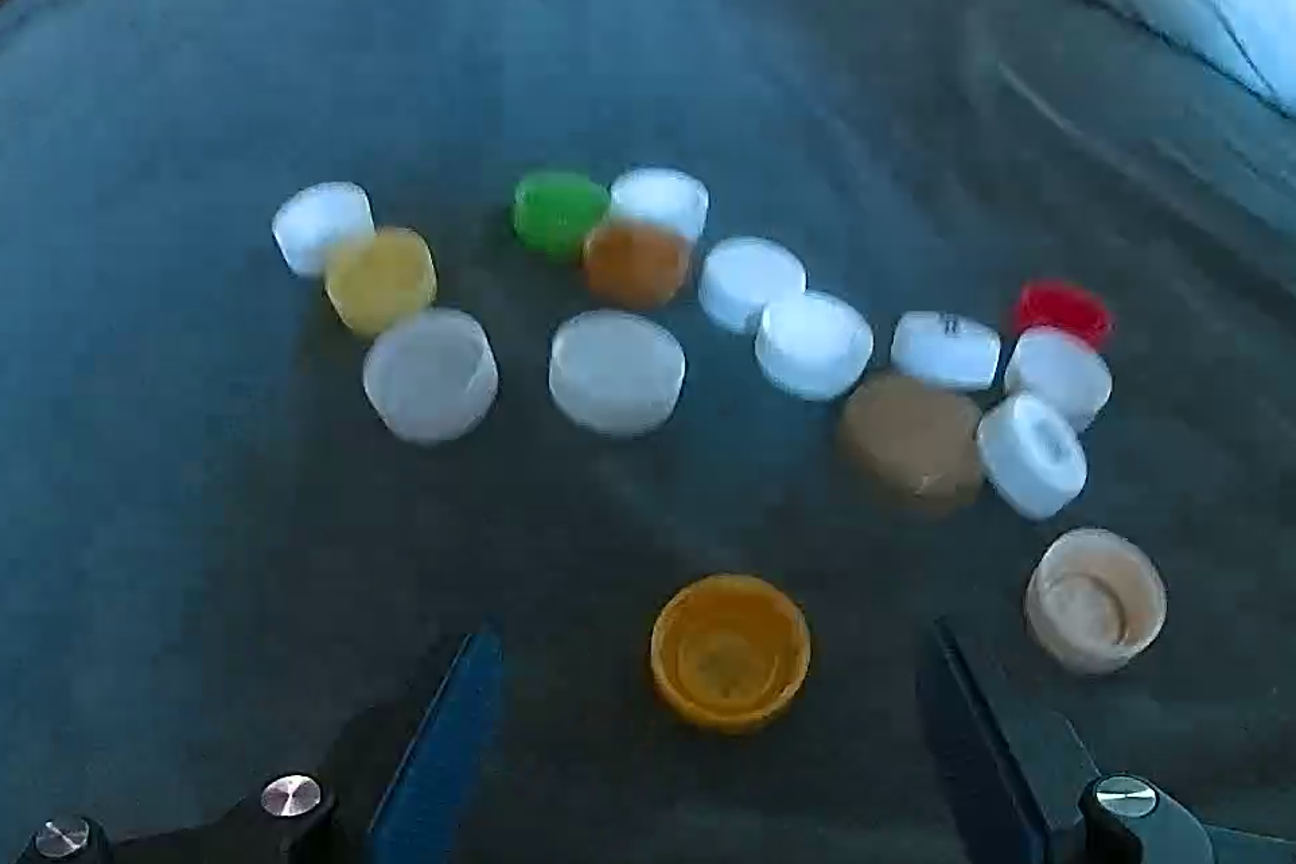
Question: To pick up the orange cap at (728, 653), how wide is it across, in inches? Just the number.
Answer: 1.2

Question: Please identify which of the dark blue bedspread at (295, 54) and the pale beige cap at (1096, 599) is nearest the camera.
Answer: pale beige cap

